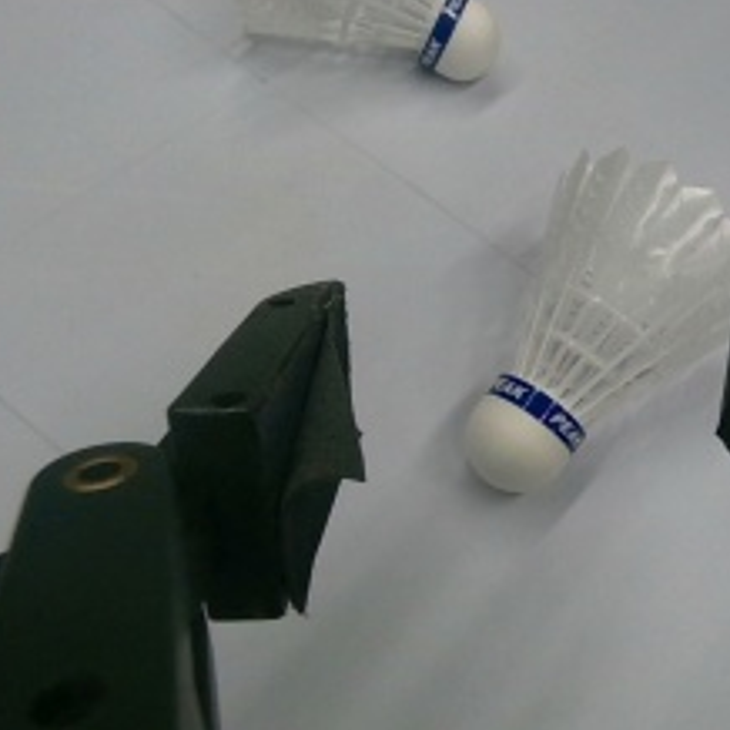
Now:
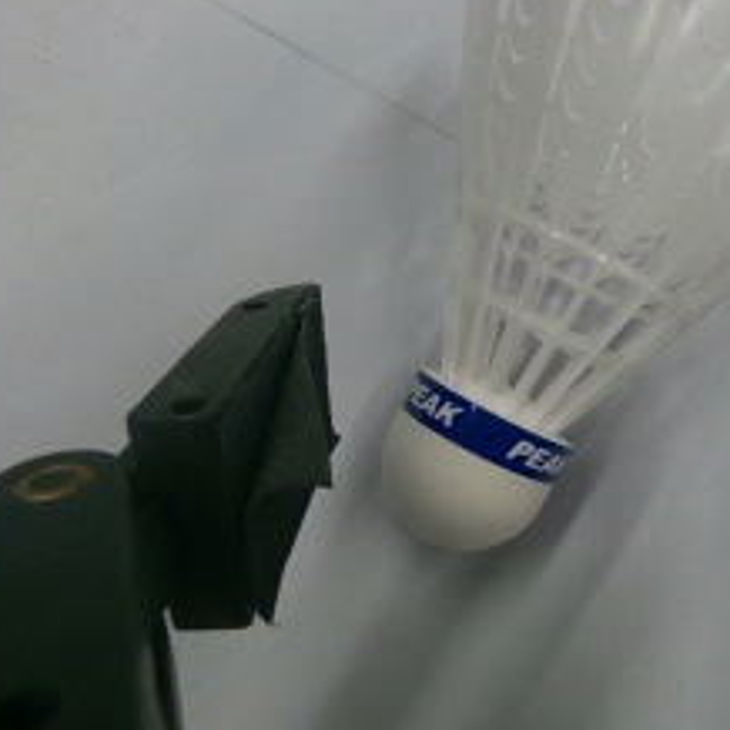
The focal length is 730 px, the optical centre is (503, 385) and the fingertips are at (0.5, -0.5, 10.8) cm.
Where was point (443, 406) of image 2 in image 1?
[516, 388]
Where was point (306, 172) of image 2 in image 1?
[433, 272]
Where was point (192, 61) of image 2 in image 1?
[373, 201]
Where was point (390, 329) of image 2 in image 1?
[473, 369]
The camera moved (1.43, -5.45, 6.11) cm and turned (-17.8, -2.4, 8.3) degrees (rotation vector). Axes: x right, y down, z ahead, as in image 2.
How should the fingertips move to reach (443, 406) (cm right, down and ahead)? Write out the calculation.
In image 1: (516, 388)
Lens distortion: small
Corrected for the turn = (516, 388) rotated by (17.8, 2.4, -8.3) degrees = (531, 150)
Parallax in y = 150 - 406 = -256 px
Pixels from centre = 150 - 385 = -235 px
Depth = (focal length * move down - pixels from centre * move ahead) / parallax = (730 * (-5.45) - (-235) * 6.11) / (-256) = (-3978.5 - (-1435.85)) / (-256) = -2542.65 / (-256) = 9.9 cm
Right of the camera = (x - centre x) * depth / focal length = (443 - 503) * 9.9 / 730 = -0.8 cm
Down from the camera = (y - centre y) * depth / focal length = (406 - 385) * 9.9 / 730 = 0.3 cm
Offset = (right, down, depth) - fingertips = (-0.8, 0.3, 9.9) - (0.5, -0.5, 10.8) = (-1.3, 0.8, -0.9) cm
Between the fingers? yes
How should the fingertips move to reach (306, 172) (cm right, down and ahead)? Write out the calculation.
In image 1: (433, 272)
Lens distortion: small
Corrected for the turn = (433, 272) rotated by (17.8, 2.4, -8.3) degrees = (424, 32)
Parallax in y = 32 - 172 = -140 px
Pixels from centre = 32 - 385 = -353 px
Depth = (focal length * move down - pixels from centre * move ahead) / parallax = (730 * (-5.45) - (-353) * 6.11) / (-140) = (-3978.5 - (-2156.83)) / (-140) = -1821.67 / (-140) = 13.0 cm
Right of the camera = (x - centre x) * depth / focal length = (306 - 503) * 13.0 / 730 = -3.5 cm
Down from the camera = (y - centre y) * depth / focal length = (172 - 385) * 13.0 / 730 = -3.8 cm
Offset = (right, down, depth) - fingertips = (-3.5, -3.8, 13.0) - (0.5, -0.5, 10.8) = (-4.0, -3.3, 2.2) cm
Between the fingers? no
